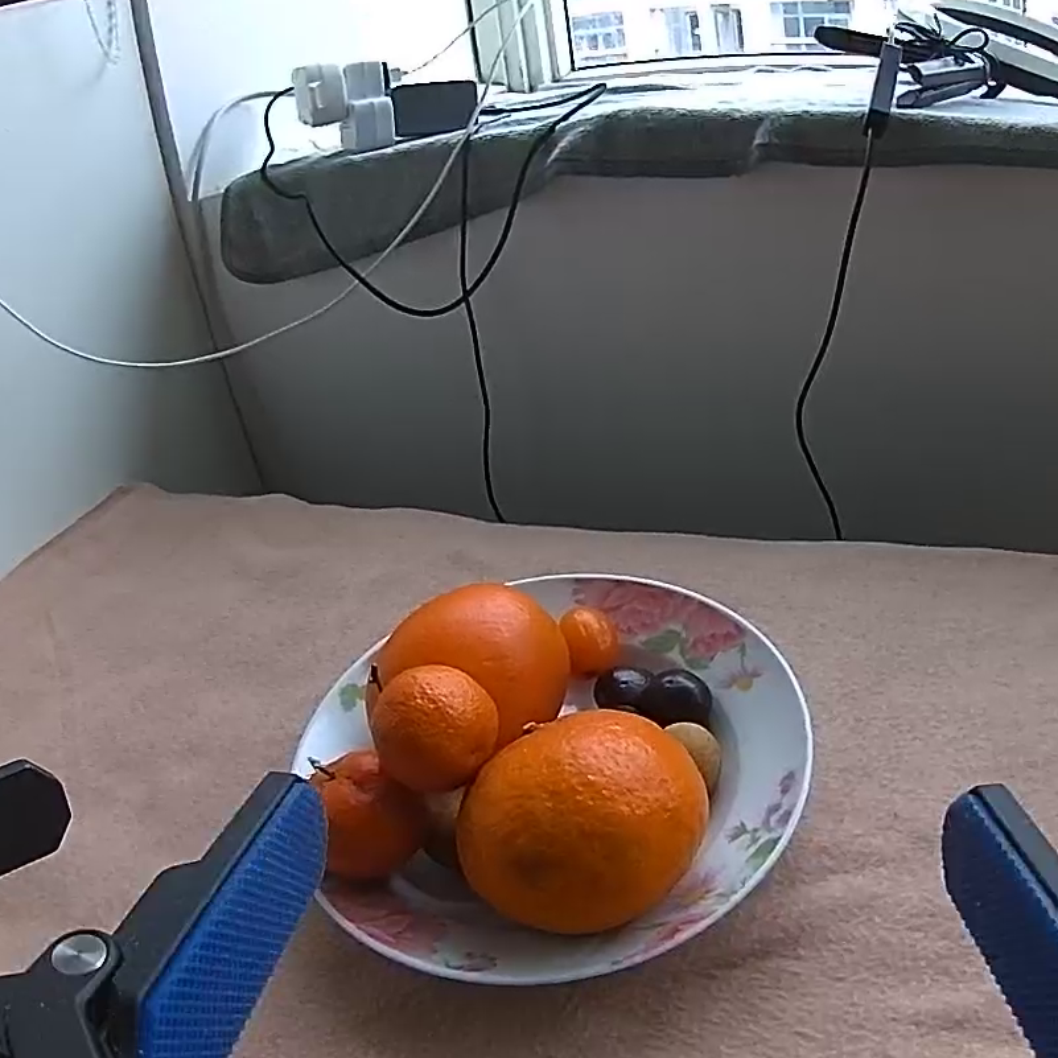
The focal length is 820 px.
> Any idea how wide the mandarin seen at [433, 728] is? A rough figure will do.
4 centimetres, roughly.
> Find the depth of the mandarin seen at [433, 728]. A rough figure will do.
The mandarin seen at [433, 728] sits about 21 centimetres away.
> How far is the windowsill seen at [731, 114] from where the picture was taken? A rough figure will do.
Somewhere near 41 centimetres.
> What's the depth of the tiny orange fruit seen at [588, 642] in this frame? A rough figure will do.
30 centimetres or so.
